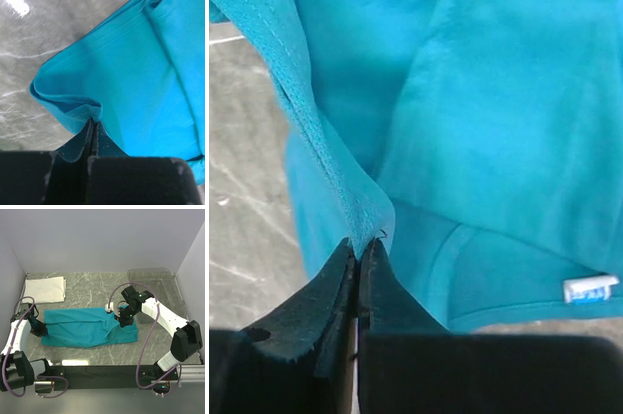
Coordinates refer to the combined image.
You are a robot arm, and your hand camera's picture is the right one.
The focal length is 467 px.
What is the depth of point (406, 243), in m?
0.269
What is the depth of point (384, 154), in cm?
25.1
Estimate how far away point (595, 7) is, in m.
0.205
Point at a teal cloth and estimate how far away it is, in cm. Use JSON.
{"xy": [523, 88], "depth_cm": 23.0}
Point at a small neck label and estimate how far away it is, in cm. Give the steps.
Location: (590, 288)
Endpoints: (563, 293), (614, 287)
Apparent size = √((614 − 563)² + (293 − 287)²) = 51 px
True size ≈ 2.8 cm
Depth = focal length × true size ÷ apparent size = 467 × 2.8 ÷ 51 = 25.6 cm
